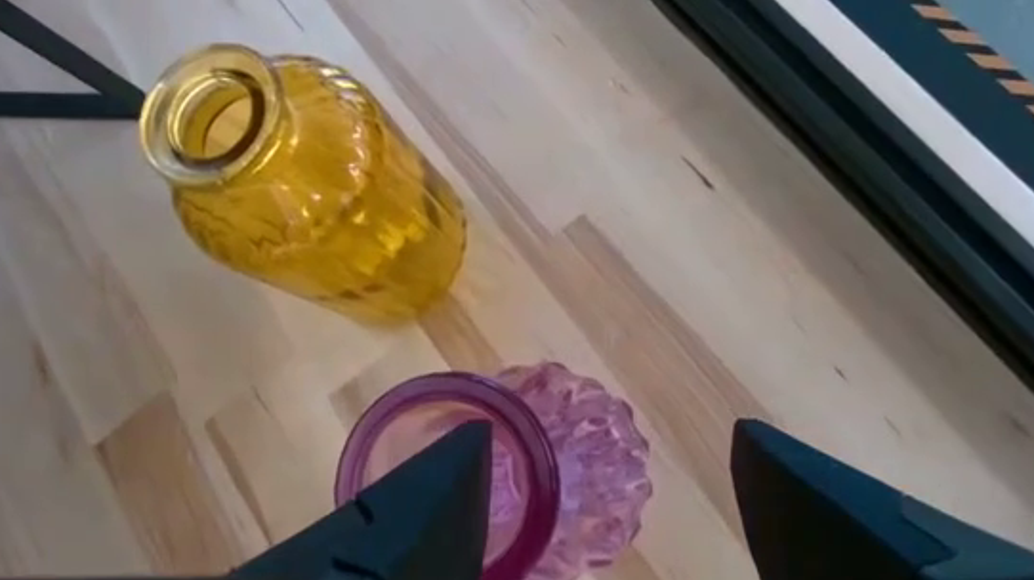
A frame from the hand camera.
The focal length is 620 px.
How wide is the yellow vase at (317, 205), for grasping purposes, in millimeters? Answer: About 56 mm, judging by the image.
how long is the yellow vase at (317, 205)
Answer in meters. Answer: around 0.099 m
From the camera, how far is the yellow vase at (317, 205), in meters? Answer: Around 0.149 m.
